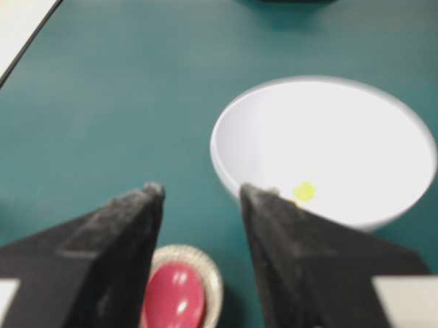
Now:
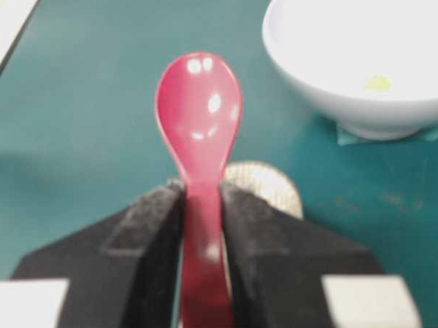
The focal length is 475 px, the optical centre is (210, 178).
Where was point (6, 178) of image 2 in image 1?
out of view
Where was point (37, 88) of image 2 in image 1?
[16, 132]
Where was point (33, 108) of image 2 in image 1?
[10, 152]
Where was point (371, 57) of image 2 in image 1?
[306, 162]
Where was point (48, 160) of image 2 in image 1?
[15, 207]
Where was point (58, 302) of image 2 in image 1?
on the gripper
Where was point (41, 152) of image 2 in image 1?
[10, 198]
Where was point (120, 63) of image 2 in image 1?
[95, 121]
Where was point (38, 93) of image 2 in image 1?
[16, 137]
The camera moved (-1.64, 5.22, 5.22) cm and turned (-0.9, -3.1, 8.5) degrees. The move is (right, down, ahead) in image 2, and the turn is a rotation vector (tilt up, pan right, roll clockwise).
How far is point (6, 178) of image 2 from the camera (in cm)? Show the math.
Match in image 1: out of view, so can't triangulate
Depth by eye ≈ 33.7 cm
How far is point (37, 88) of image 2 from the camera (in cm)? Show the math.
Match in image 1: (16, 132)
Lens distortion: small
With the camera's turn undone = (16, 132) rotated by (0.9, 3.1, -8.5) degrees = (40, 152)
Parallax in y = 152 - 88 = 64 px
Pixels from centre = 152 - 178 = -26 px
Depth = (focal length × move down - pixels from centre × move ahead) / parallax = (475 × 5.22 - (-26) × 5.22) / 64 = (2479.5 - (-135.72)) / 64 = 2615.22 / 64 = 40.9 cm
